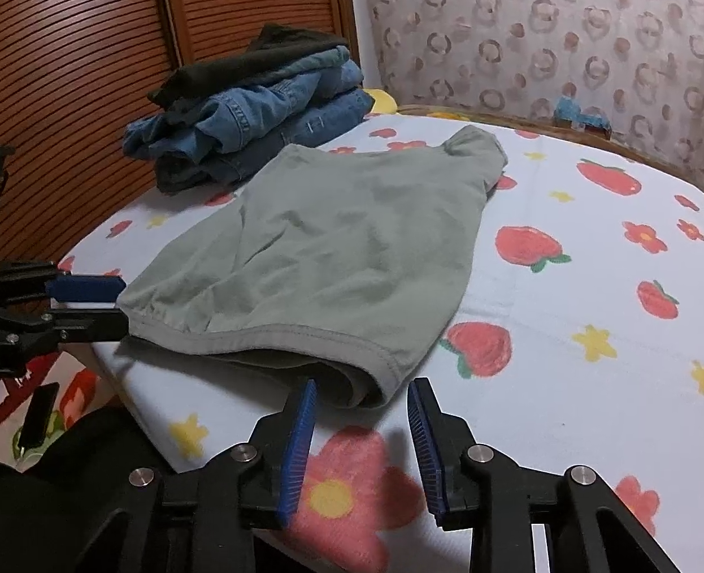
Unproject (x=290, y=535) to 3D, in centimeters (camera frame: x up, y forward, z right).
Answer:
(-9.8, 11.2, -2.5)

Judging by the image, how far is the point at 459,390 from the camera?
14.6 cm

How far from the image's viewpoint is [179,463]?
148mm

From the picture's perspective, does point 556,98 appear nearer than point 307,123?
No

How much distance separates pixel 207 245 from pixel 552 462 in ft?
0.79

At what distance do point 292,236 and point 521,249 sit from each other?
0.506 ft

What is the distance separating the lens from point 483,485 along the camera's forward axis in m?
0.07

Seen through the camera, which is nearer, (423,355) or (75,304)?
(423,355)

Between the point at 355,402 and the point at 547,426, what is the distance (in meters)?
0.09

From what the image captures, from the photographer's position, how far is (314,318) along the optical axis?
0.540 feet

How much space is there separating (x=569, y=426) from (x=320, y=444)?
4.39 inches

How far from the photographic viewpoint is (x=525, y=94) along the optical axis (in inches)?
63.76

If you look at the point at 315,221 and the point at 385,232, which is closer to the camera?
the point at 385,232

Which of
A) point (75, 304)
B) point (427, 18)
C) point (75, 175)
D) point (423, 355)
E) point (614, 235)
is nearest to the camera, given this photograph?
point (423, 355)

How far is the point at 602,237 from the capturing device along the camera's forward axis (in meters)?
0.22

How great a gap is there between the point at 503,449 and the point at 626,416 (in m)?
0.07

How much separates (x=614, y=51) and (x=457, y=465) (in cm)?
214.5

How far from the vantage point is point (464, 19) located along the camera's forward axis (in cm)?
151.9

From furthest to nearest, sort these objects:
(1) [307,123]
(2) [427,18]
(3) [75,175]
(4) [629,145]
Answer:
(2) [427,18] → (4) [629,145] → (3) [75,175] → (1) [307,123]

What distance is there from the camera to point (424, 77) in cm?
192.0

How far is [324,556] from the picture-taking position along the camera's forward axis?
0.10 m

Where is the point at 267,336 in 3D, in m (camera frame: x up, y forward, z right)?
(-0.022, 0.153, -0.038)

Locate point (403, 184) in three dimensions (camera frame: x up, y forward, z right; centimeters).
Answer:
(7.9, 26.3, 3.9)
